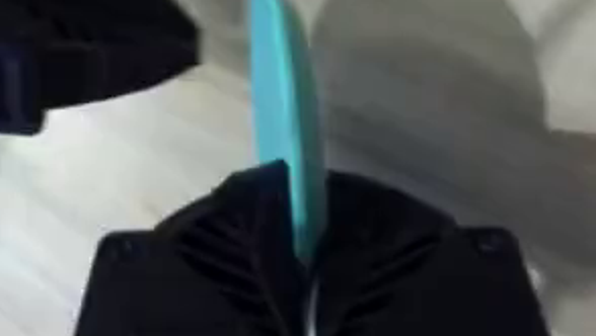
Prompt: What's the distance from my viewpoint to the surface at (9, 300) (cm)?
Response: 46.4 cm

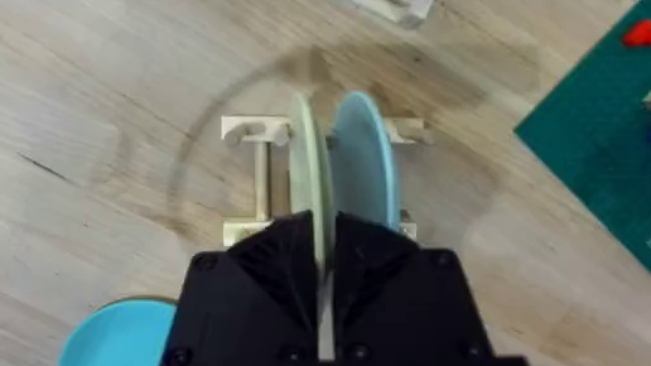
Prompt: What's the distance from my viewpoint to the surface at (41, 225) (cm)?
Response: 29.8 cm

